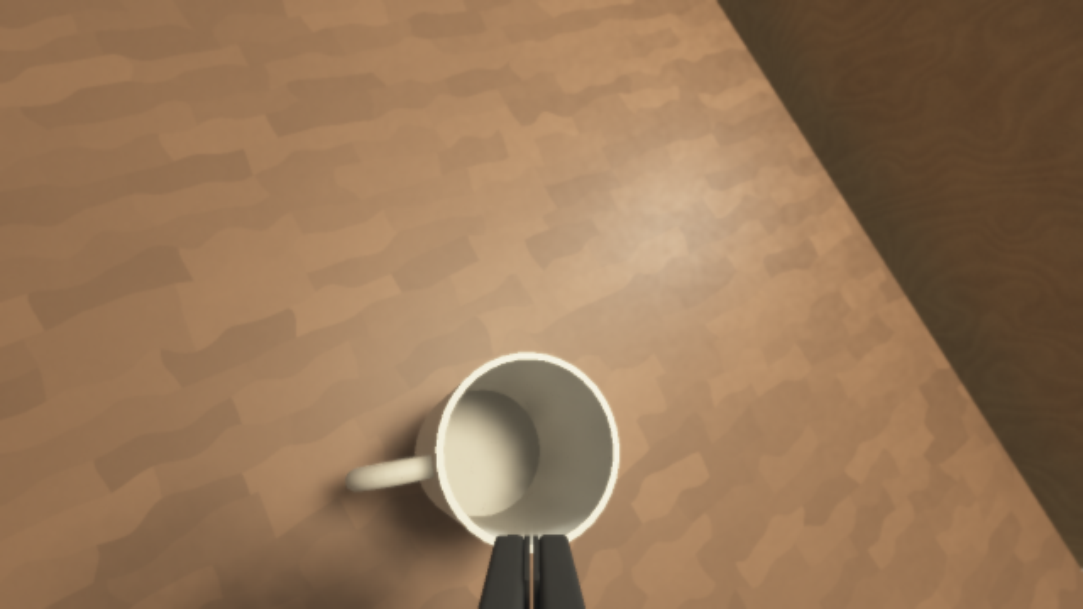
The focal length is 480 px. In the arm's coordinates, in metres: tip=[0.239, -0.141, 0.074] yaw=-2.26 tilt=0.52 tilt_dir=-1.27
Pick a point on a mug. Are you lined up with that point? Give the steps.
Mug: at (513, 450)
Where the gripper would land: (478, 534)
Offset right in the image: about 0.043 m
Offset up in the image: about 0.033 m
Image right, in the arm's axes = (cos(yaw), sin(yaw)) = (cos(-2.26), sin(-2.26)) = (-0.636, -0.772)
Image up, in the arm's axes = (-sin(yaw), cos(yaw)) = (0.772, -0.636)
Move = offset right * image right + offset up * image up = 0.043 * (-0.636, -0.772) + 0.033 * (0.772, -0.636) = (-0.002, -0.054) m
Target = tip + move = (0.239, -0.141) + (-0.002, -0.054) = (0.237, -0.195) m
Distance to move = sqrt((-0.002)^2 + (-0.054)^2) = 0.054 m
Lined up (within 0.02 m)? 0.054 >= 0.02, so no
